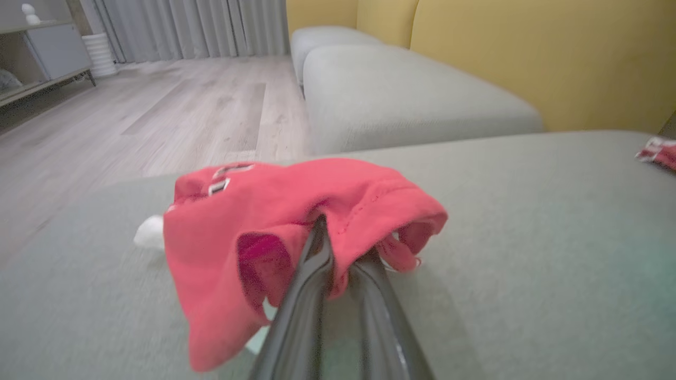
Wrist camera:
> What's the distance from my viewpoint to the spot at (x=543, y=210)?
25.9 cm
> What's the depth of the yellow backrest at (x=528, y=58) in this frame?
73.0 cm
> Now determine: the spot at (x=222, y=70) or the spot at (x=464, y=66), which is farther from the camera?
The spot at (x=222, y=70)
> Of the spot at (x=597, y=182) and the spot at (x=482, y=26), which one is farther from the camera?
The spot at (x=482, y=26)
> Which object, the spot at (x=96, y=154) or the spot at (x=613, y=364), has more distance to the camera?
The spot at (x=96, y=154)
> what's the real distance the yellow backrest at (x=528, y=58) to the spot at (x=597, y=182)
63.1 cm
